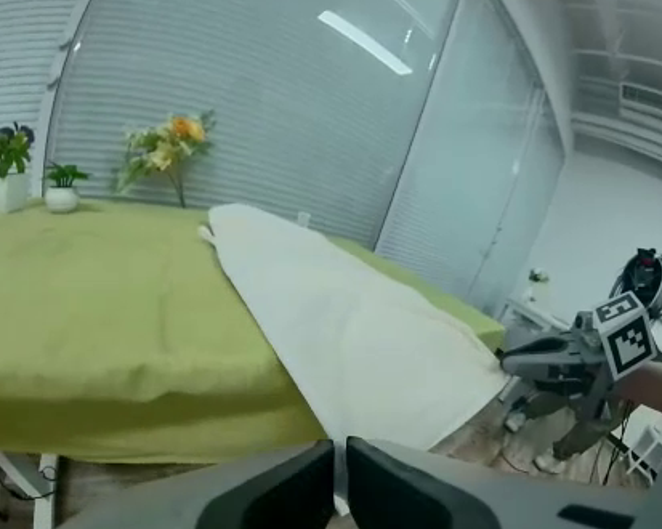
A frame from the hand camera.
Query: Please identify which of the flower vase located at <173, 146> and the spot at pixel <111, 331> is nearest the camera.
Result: The spot at pixel <111, 331>
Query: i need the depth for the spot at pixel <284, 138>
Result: 69.1 centimetres
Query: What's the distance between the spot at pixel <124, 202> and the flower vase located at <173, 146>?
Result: 17.8 centimetres
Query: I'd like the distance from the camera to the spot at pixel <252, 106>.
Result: 61.3 centimetres
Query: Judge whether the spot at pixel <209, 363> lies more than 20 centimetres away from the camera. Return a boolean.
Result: False
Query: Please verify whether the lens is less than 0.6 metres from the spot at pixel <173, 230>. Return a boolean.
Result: True
